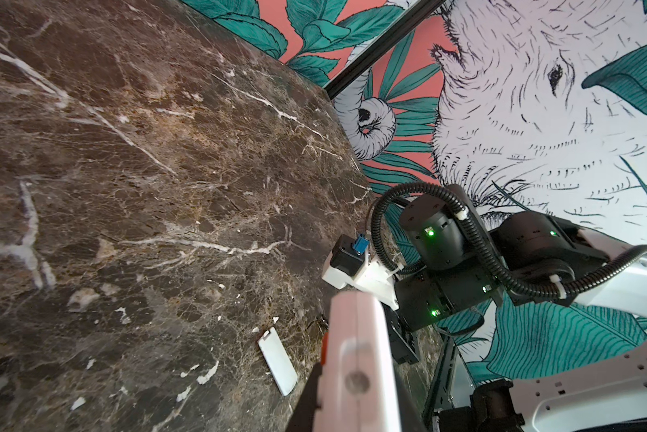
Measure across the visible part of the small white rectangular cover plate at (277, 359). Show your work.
True size ≈ 6.3 cm
Edges: (265, 332), (291, 390)
Apparent size = √((291 - 265)² + (390 - 332)²) = 64 px
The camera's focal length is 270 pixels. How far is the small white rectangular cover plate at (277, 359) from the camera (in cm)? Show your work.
Depth = focal length · true size / apparent size = 270 · 6.3 / 64 = 26.6 cm
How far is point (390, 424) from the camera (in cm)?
5.8
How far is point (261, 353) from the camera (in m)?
0.272
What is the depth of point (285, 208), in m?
0.400
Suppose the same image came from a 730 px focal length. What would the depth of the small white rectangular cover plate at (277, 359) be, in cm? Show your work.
Depth = focal length · true size / apparent size = 730 · 6.3 / 64 = 71.9 cm
